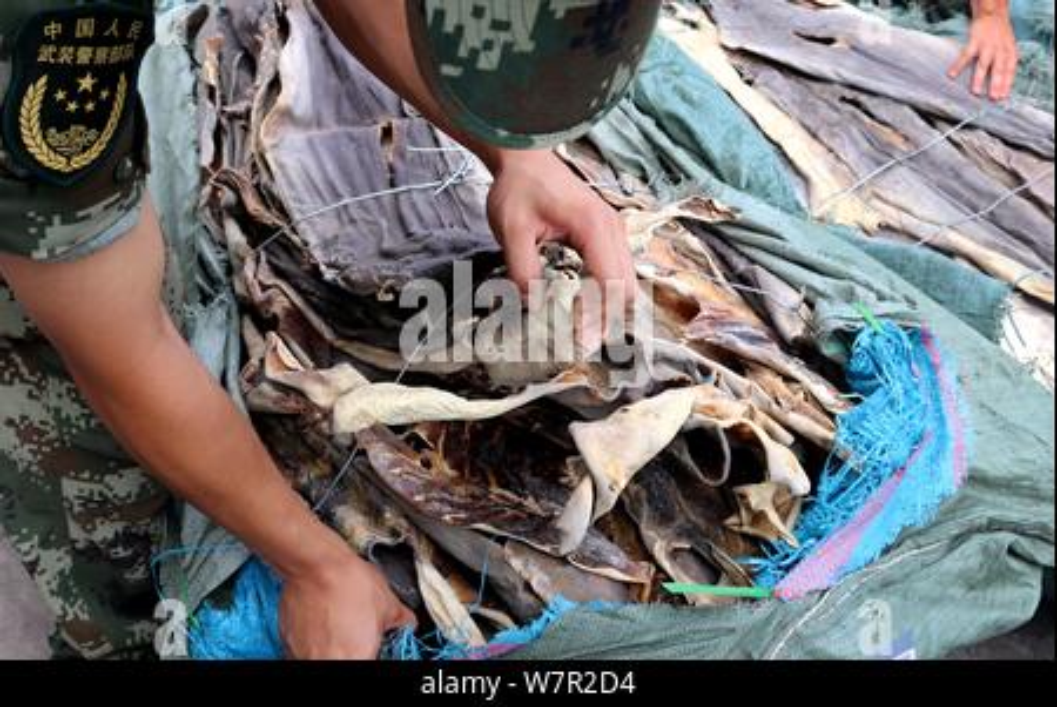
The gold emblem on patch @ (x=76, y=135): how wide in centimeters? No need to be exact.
6

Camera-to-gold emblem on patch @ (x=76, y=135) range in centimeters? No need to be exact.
110

